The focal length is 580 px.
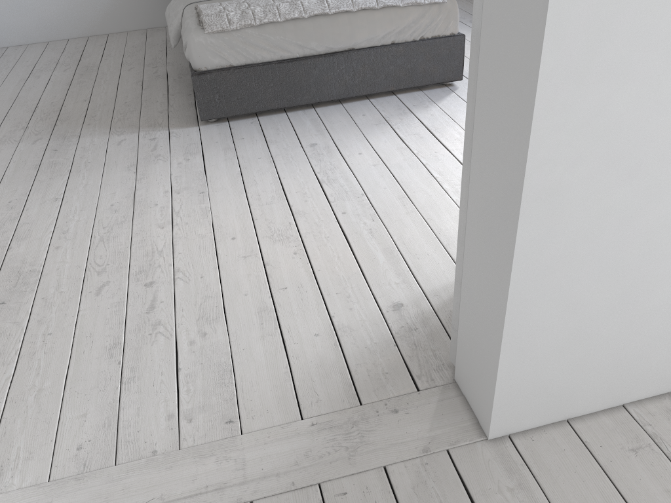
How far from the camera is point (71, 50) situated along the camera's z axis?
4965mm

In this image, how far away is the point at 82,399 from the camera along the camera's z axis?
1.77 m

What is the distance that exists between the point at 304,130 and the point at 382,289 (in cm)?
148

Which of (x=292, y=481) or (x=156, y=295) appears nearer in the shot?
(x=292, y=481)

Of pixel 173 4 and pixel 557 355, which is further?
pixel 173 4

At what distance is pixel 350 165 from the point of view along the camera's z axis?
290cm

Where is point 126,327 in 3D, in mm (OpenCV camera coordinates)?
(-731, 271, 2029)

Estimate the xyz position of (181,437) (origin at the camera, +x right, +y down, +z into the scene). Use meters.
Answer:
(-0.43, 0.53, 1.63)

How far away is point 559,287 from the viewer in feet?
4.24

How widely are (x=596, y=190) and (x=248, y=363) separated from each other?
1157mm

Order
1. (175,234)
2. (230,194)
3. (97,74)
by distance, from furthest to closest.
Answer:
(97,74) > (230,194) > (175,234)

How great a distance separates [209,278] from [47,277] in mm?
658

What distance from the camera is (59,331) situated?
6.65ft

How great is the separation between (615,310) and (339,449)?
78 centimetres

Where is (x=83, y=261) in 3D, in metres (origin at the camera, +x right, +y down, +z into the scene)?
(-1.03, 0.05, 2.37)

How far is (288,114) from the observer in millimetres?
3487

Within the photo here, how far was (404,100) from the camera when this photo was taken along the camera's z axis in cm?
354

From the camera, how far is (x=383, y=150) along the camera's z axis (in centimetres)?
301

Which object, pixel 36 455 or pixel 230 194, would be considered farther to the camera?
pixel 230 194

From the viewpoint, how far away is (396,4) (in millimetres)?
3311

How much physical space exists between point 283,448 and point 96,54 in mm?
4290

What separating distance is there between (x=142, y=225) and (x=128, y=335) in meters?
0.71

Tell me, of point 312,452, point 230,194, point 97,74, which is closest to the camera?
point 312,452
